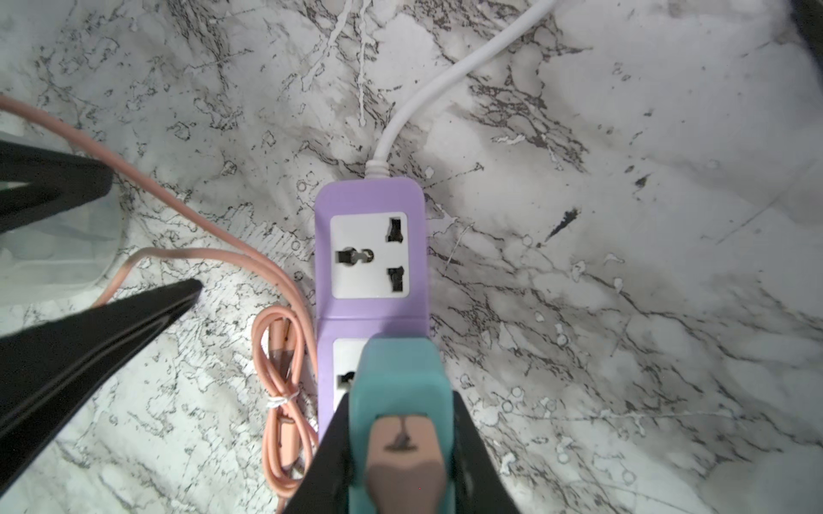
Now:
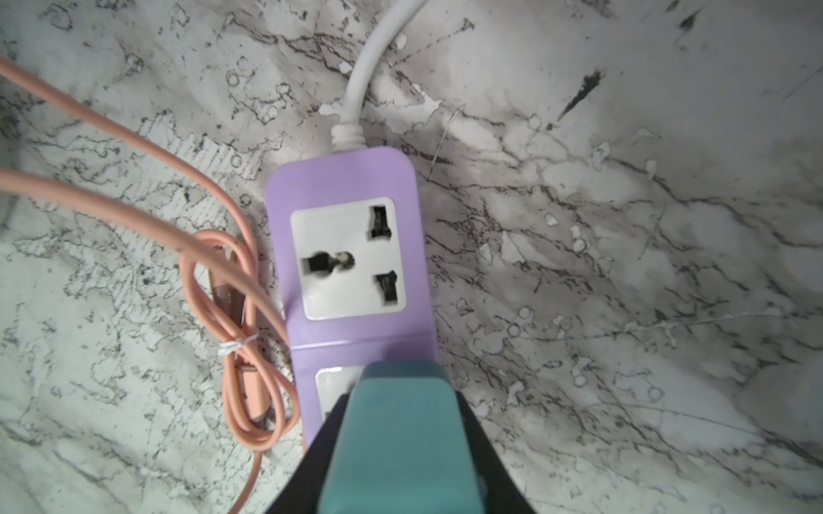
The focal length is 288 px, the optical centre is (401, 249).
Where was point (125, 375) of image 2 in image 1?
[175, 411]
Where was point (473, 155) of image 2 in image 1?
[479, 260]
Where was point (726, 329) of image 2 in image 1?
[686, 424]
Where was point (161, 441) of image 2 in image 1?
[195, 475]
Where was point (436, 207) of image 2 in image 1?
[448, 297]
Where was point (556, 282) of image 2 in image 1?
[543, 368]
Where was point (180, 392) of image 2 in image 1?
[219, 431]
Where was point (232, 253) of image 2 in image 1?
[287, 321]
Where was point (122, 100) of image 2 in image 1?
[216, 191]
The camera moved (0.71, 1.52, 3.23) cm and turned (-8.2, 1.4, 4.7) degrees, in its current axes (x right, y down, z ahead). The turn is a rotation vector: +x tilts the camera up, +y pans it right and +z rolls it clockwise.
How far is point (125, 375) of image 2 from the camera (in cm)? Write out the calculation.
Same point in image 1: (175, 411)
Lens distortion: small, but non-square pixels can throw off triangulation
Depth by eye ~ 13.5 cm
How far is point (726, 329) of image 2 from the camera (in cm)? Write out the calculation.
Same point in image 1: (686, 424)
Lens distortion: small, but non-square pixels can throw off triangulation
Depth by eye ~ 10.8 cm
